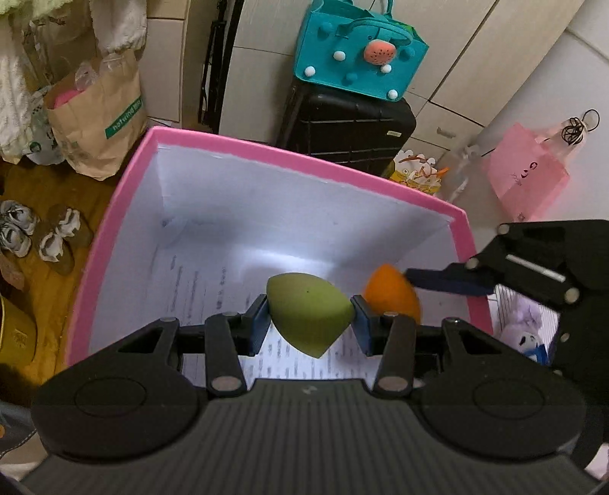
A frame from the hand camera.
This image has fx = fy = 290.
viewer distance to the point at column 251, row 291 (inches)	8.1
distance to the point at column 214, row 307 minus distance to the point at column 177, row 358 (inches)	4.5
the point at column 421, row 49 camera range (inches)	20.5
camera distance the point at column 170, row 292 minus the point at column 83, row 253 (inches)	-21.5
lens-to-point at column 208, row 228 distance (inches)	7.9
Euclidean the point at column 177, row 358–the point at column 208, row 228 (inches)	5.4
